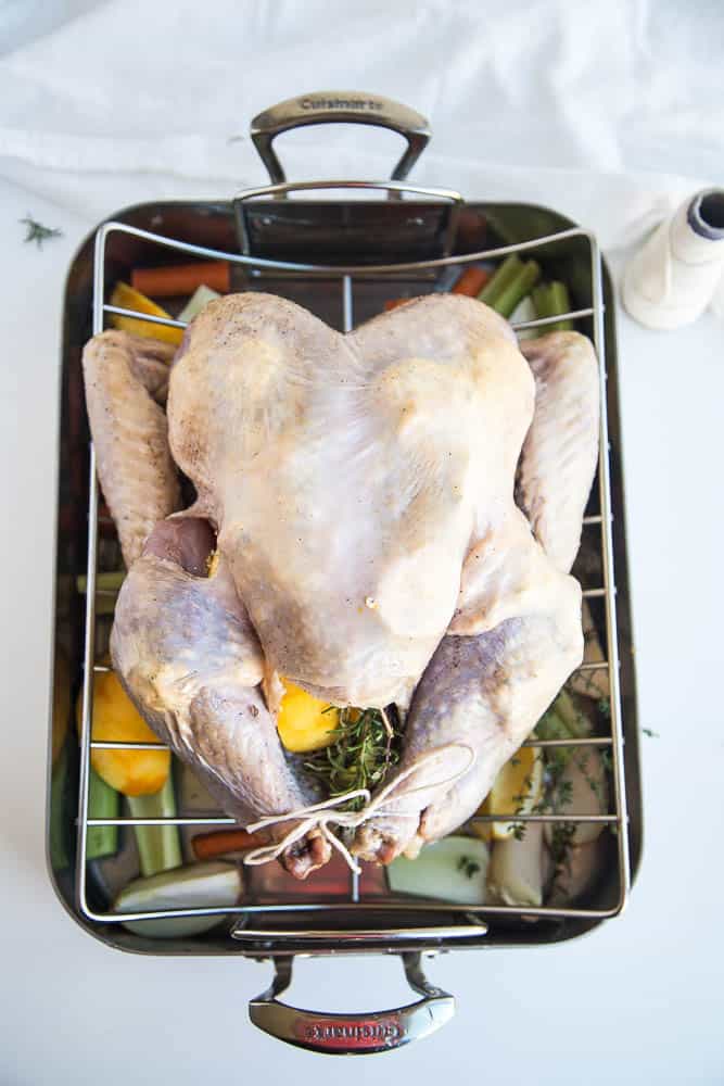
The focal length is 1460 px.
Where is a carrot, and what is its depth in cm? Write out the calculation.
Location: (181, 278)
Opposite edges: (130, 282), (229, 274)
Apparent size = √((229 − 130)² + (282 − 274)²) = 99 px
Physical size ≈ 5.8 cm
Distance = focal length × physical size / apparent size = 1460 × 5.8 / 99 = 85.5 cm
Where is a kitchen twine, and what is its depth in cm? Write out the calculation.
Location: (350, 819)
Opposite edges: (243, 860), (475, 756)
Apparent size = √((475 − 243)² + (860 − 756)²) = 254 px
Physical size ≈ 12.3 cm
Distance = focal length × physical size / apparent size = 1460 × 12.3 / 254 = 70.7 cm
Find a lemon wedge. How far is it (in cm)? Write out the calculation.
Location: (125, 731)
Opposite edges: (96, 676), (147, 794)
Apparent size = √((147 − 96)² + (794 − 676)²) = 129 px
Physical size ≈ 7.2 cm
Distance = focal length × physical size / apparent size = 1460 × 7.2 / 129 = 81.5 cm
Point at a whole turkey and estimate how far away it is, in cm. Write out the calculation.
Location: (348, 544)
Opposite edges: (327, 327), (366, 857)
Apparent size = √((366 − 327)² + (857 − 327)²) = 531 px
Physical size ≈ 25.6 cm
Distance = focal length × physical size / apparent size = 1460 × 25.6 / 531 = 70.4 cm
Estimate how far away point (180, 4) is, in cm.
88.4
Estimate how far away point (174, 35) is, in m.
0.89
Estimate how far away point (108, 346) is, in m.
0.77
